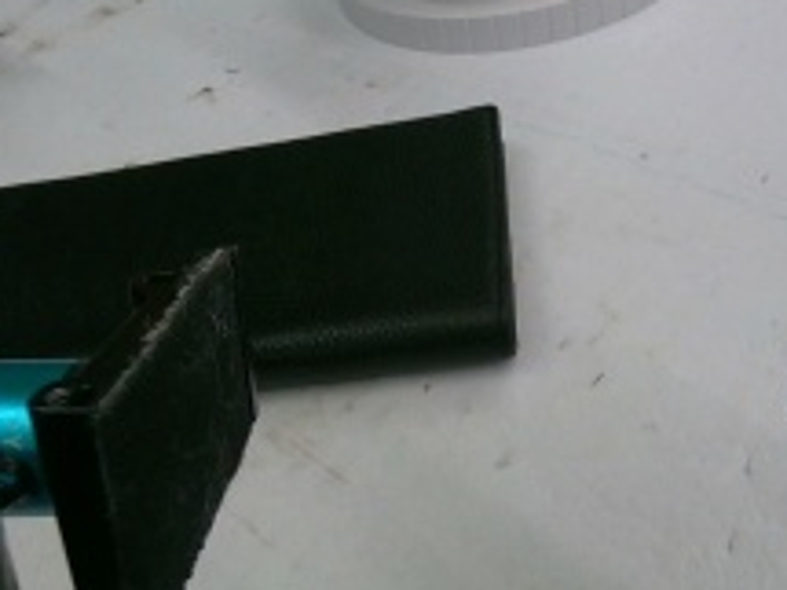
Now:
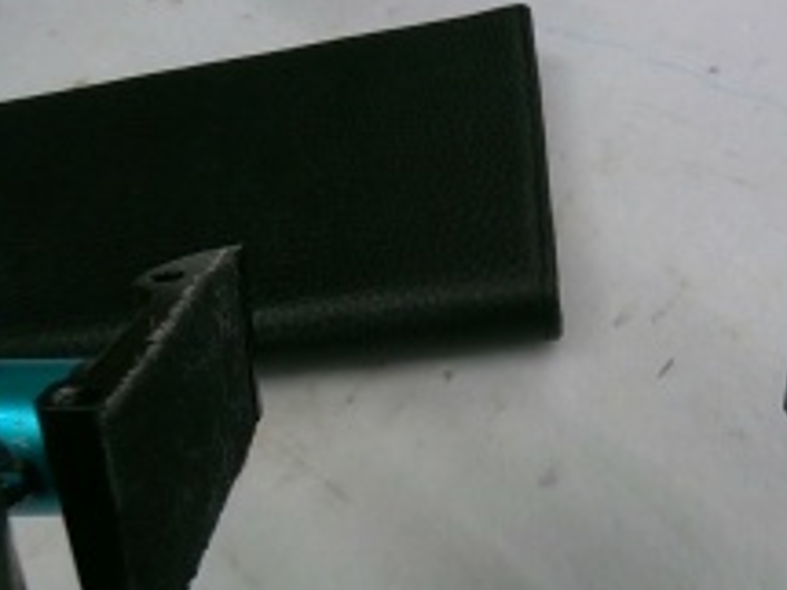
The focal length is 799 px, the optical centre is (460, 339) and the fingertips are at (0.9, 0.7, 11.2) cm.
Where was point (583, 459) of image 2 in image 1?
[535, 449]
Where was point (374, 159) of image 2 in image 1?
[371, 221]
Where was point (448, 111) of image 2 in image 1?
[430, 185]
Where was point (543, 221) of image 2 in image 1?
[502, 266]
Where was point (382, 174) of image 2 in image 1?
[377, 232]
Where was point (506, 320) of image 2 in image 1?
[473, 343]
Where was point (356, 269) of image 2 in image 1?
[356, 302]
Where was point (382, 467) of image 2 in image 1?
[374, 456]
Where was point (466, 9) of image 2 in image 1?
[447, 108]
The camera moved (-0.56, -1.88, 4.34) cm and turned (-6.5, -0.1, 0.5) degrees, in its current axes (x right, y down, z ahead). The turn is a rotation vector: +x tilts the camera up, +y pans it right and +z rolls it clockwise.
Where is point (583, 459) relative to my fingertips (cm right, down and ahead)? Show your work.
Same point in image 1: (535, 449)
Lens distortion: small
With the camera's turn undone = (535, 449) rotated by (6.5, 0.1, -0.5) degrees = (536, 357)
Parallax in y = 357 − 459 = -102 px
Pixels from centre = 357 − 339 = 18 px
Depth = (focal length × move down − pixels from centre × move ahead) ÷ parallax = (799 × (-1.88) − 18 × 4.34) ÷ (-102) = (-1502.12 − 78.12) ÷ (-102) = -1580.24 ÷ (-102) = 15.5 cm
Right of the camera = (x − centre x) × depth ÷ focal length = (583 − 460) × 15.5 ÷ 799 = 2.4 cm
Down from the camera = (y − centre y) × depth ÷ focal length = (459 − 339) × 15.5 ÷ 799 = 2.3 cm
Offset = (right, down, depth) − fingertips = (2.4, 2.3, 15.5) − (0.9, 0.7, 11.2) = (1.5, 1.6, 4.3) cm
Is that point where the fingertips would close? no
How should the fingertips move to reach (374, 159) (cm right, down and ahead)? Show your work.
Same point in image 1: (371, 221)
Lens distortion: small
With the camera's turn undone = (371, 221) rotated by (6.5, 0.1, -0.5) degrees = (369, 127)
Parallax in y = 127 − 159 = -32 px
Pixels from centre = 127 − 339 = -212 px
Depth = (focal length × move down − pixels from centre × move ahead) ÷ parallax = (799 × (-1.88) − (-212) × 4.34) ÷ (-32) = (-1502.12 − (-920.08)) ÷ (-32) = -582.04 ÷ (-32) = 18.2 cm
Right of the camera = (x − centre x) × depth ÷ focal length = (374 − 460) × 18.2 ÷ 799 = -2.0 cm
Down from the camera = (y − centre y) × depth ÷ focal length = (159 − 339) × 18.2 ÷ 799 = -4.1 cm
Offset = (right, down, depth) − fingertips = (-2.0, -4.1, 18.2) − (0.9, 0.7, 11.2) = (-2.9, -4.8, 7.0) cm
Is that point where the fingertips would close? no
